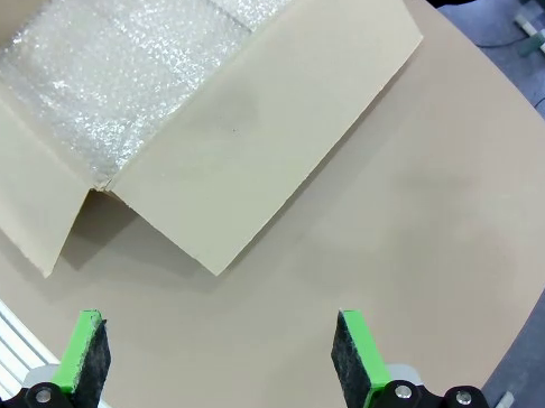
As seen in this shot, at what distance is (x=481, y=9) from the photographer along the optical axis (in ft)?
4.706

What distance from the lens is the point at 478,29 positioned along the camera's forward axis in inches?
55.93

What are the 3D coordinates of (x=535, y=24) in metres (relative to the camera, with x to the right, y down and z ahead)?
(1.215, -0.830, 1.469)

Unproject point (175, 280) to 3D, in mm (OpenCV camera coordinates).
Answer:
(-93, 74, 380)

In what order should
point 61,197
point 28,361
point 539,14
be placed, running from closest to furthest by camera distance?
point 61,197, point 28,361, point 539,14

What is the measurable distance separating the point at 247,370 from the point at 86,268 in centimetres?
18.9

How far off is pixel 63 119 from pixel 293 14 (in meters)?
0.246

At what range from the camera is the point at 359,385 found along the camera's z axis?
10.6 cm

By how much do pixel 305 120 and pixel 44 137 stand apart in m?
0.228

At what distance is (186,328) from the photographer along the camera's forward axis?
37.7 cm

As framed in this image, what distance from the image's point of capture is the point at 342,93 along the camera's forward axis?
384 millimetres

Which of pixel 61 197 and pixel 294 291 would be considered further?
pixel 294 291

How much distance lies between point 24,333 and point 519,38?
1926mm

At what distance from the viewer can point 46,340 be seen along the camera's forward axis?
358 millimetres

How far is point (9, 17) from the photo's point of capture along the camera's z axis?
1.140ft

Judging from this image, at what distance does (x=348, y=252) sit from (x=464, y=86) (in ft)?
0.827

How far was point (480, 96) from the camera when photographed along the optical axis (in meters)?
0.447

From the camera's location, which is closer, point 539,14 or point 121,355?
point 121,355

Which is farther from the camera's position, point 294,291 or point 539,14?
point 539,14

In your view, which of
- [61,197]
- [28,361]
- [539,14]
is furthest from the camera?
[539,14]

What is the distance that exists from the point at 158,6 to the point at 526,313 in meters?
0.561

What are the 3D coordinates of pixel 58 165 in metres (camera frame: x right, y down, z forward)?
(-0.160, -0.030, 0.278)

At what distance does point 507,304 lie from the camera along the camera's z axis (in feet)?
1.370
